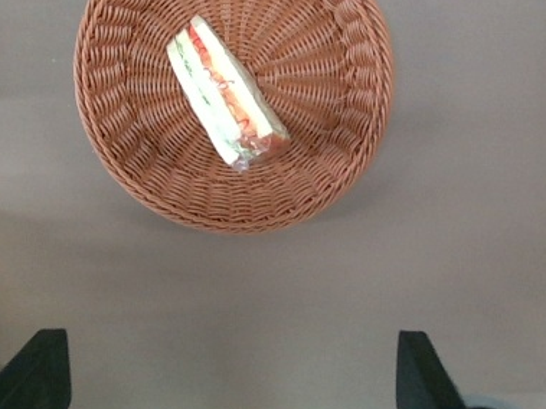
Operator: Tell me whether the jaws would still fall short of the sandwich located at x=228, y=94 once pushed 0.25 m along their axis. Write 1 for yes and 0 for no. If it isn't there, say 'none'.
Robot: 1
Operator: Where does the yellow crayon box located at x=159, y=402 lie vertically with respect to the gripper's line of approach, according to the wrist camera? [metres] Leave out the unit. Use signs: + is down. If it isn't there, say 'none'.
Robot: none
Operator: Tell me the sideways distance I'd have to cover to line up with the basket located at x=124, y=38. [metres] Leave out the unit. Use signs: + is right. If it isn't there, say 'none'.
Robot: -0.135
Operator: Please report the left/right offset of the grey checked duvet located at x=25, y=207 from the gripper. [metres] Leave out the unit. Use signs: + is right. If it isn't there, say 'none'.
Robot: none
